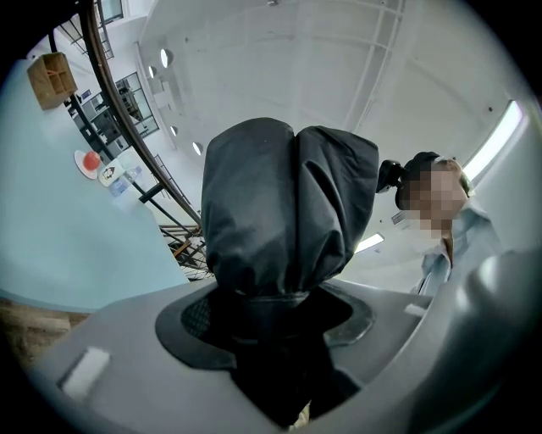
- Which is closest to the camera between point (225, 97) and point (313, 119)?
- point (313, 119)
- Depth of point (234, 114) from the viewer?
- 333 centimetres
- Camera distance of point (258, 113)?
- 283 centimetres
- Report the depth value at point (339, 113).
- 163 centimetres
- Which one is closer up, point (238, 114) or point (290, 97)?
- point (290, 97)
